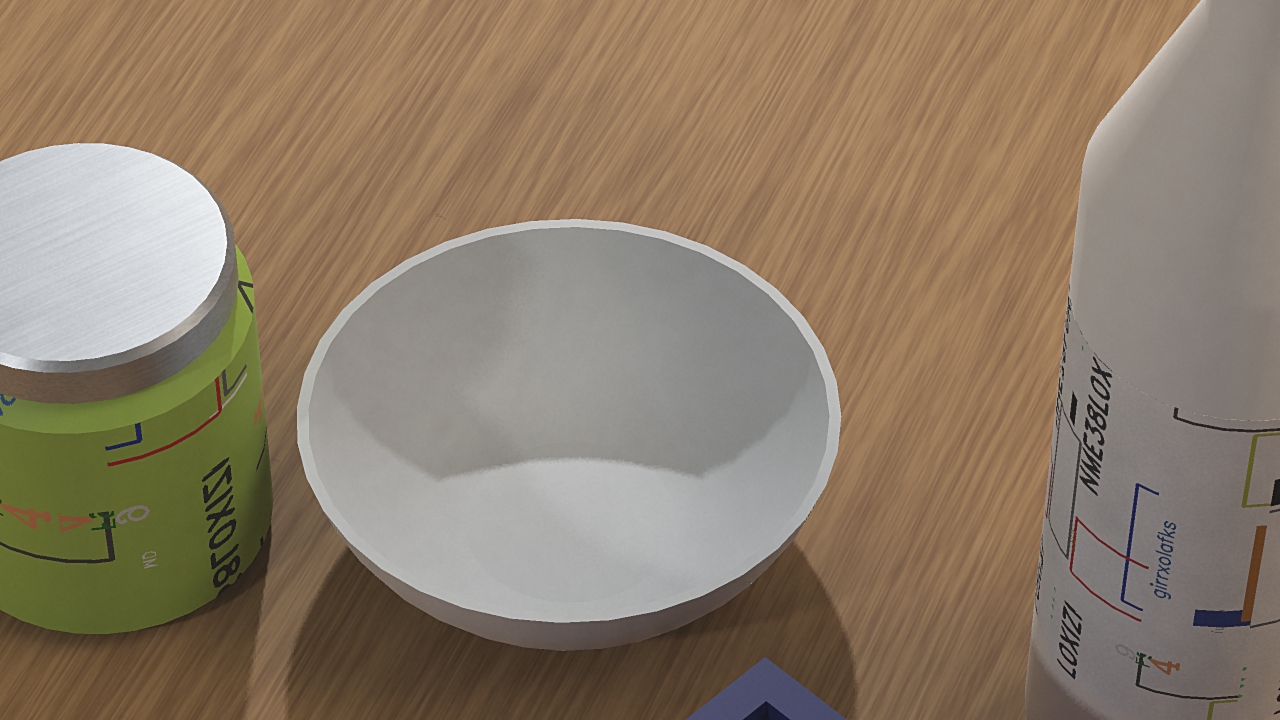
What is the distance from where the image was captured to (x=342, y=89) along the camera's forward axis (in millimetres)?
1220

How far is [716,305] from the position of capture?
1113mm

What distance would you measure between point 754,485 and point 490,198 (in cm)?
14.1

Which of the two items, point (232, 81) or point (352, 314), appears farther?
point (232, 81)

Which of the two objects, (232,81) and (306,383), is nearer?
(306,383)

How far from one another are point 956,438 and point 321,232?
7.50 inches

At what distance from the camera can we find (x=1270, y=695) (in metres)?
1.01

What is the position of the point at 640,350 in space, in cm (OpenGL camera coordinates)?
(0.0, 0.3, -112.5)

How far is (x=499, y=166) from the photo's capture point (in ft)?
3.93

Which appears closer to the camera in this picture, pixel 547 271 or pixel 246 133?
pixel 547 271

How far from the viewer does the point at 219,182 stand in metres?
1.19

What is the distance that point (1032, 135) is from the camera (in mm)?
1207

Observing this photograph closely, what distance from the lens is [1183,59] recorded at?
89.7 cm

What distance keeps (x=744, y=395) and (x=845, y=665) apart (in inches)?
3.19

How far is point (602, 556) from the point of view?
3.590 feet

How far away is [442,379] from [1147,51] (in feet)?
0.82

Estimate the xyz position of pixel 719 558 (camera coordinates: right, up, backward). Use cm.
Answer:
(2.1, -5.1, -108.7)
